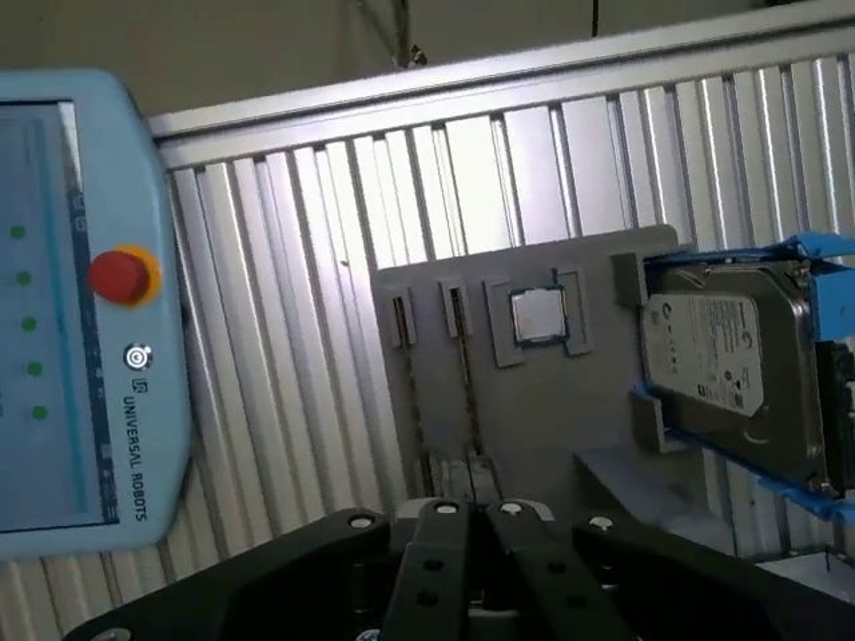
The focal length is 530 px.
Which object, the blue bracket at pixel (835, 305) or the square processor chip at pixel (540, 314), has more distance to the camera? square processor chip
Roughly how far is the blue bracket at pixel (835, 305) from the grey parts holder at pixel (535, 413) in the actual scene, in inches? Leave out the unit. 7.4
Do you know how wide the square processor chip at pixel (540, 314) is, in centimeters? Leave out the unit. 3.3
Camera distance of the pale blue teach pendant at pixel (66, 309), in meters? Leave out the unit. 0.317
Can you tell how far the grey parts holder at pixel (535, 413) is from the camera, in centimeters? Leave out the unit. 35.7
